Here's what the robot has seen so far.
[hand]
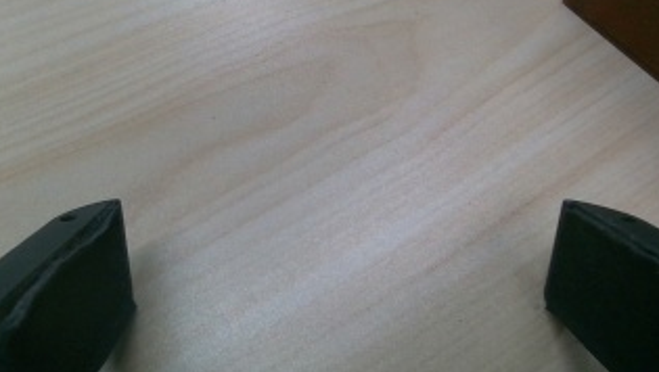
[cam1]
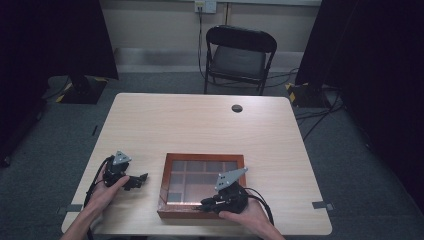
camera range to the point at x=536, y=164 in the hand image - 11.9 centimetres
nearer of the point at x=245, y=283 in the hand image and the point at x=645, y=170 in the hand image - the point at x=245, y=283 in the hand image
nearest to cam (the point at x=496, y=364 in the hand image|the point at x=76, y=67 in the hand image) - the point at x=496, y=364 in the hand image
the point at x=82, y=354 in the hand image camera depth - 6.7 centimetres
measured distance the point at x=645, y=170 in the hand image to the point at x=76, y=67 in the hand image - 15.5 centimetres
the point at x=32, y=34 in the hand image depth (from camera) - 13.0 centimetres
